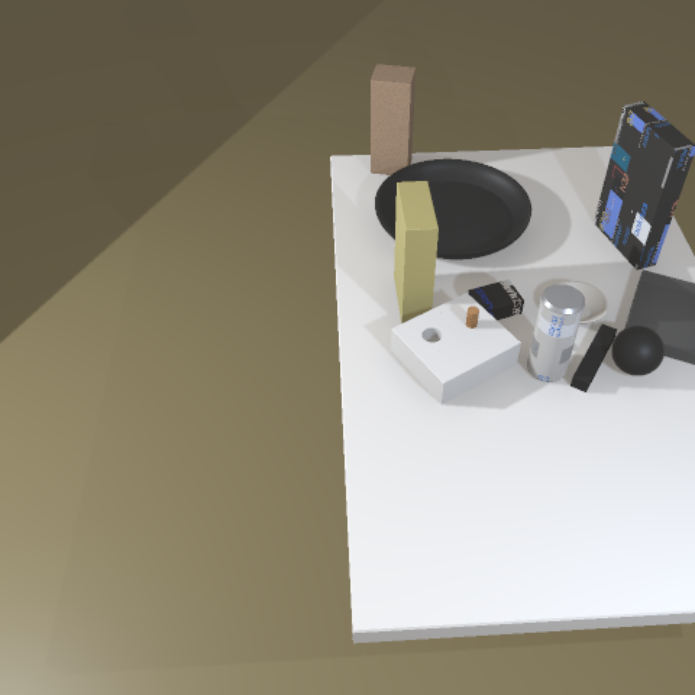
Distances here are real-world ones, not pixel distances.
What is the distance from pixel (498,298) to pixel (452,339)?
12.0 cm
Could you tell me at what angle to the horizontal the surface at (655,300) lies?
0 degrees
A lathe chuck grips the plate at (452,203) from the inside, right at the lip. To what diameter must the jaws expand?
24.5 cm
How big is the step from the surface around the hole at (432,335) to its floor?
1.6 cm
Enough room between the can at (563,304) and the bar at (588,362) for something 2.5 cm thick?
no
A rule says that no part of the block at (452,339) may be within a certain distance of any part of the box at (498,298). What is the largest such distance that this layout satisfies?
0.6 cm
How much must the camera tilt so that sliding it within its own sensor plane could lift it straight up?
47 degrees
